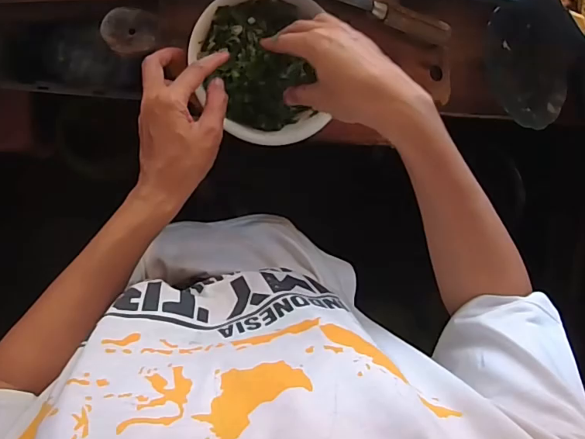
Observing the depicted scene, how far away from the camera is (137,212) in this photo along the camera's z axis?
1.155 ft

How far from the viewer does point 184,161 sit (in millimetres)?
358

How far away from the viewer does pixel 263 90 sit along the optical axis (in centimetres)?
44.3

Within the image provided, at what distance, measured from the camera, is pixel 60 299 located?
342 millimetres

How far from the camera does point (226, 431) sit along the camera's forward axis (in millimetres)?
216

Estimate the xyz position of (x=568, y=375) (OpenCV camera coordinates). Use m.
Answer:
(0.191, 0.111, 0.275)

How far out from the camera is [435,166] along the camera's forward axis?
0.336 meters

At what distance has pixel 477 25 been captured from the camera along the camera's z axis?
2.051ft

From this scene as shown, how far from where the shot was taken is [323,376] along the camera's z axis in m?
0.241

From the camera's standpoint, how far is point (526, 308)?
0.345 meters
